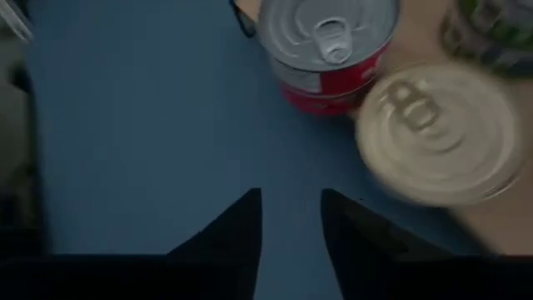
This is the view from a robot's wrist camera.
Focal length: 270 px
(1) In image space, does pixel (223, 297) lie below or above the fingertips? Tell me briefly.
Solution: Pixel (223, 297) appears below the fingertips in the photo.
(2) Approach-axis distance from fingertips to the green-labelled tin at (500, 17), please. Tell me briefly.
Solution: About 75 millimeters along the axis.
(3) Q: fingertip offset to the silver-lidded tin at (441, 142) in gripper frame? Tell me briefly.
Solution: Shift 82 millimeters to the right, 10 millimeters up and 41 millimeters forward.
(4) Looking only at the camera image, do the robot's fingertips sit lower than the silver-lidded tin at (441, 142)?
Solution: Yes.
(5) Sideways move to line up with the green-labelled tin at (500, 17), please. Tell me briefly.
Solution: Roughly 122 millimeters to the right.
